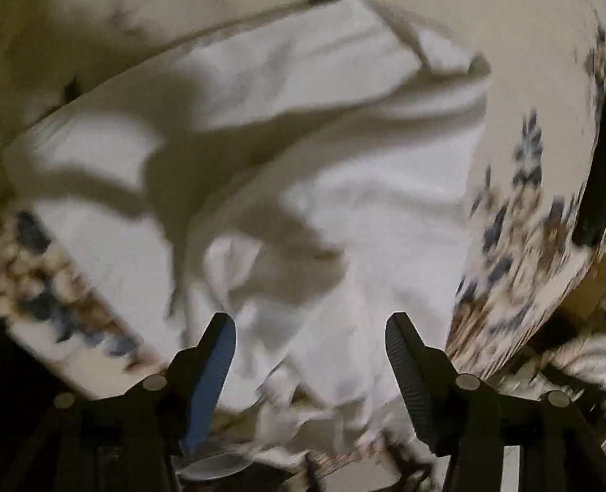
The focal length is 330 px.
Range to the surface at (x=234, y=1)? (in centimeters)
About 9.4 centimeters.
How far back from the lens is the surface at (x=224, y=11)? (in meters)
About 0.095 meters.
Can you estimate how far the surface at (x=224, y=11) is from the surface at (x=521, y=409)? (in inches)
About 6.4 inches.
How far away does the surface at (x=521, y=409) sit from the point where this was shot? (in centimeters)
About 6.8 centimeters.
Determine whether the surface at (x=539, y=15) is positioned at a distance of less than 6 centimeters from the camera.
No.
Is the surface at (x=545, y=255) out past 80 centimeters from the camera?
No.
